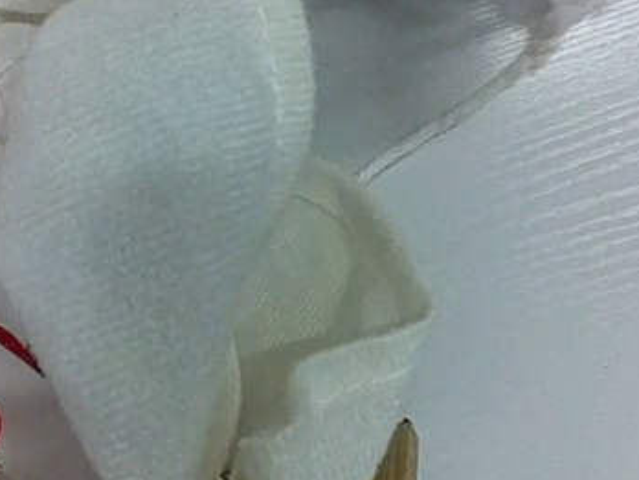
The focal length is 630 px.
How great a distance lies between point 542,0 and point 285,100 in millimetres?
157

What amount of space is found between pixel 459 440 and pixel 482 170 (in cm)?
11.1

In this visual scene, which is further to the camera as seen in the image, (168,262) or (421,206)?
(421,206)

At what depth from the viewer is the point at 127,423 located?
9.7 cm

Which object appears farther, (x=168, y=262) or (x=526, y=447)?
(x=526, y=447)

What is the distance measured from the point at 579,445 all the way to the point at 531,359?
0.152 ft

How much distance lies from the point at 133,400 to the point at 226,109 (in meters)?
0.05

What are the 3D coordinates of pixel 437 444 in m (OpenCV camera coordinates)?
(0.050, 0.085, 0.250)

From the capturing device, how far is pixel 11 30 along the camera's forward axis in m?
0.14

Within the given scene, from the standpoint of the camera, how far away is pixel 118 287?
0.327 feet

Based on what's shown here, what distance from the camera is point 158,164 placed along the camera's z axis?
0.10 meters

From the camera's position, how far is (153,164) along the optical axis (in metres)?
0.10

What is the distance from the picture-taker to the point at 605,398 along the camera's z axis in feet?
0.77

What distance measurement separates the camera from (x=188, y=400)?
0.330 feet

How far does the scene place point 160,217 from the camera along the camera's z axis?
10.1cm

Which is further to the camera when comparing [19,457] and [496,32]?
[496,32]

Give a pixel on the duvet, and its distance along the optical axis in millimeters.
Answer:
(188,230), 103 millimeters

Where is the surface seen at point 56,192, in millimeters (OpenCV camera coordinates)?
(-44, -8, 98)
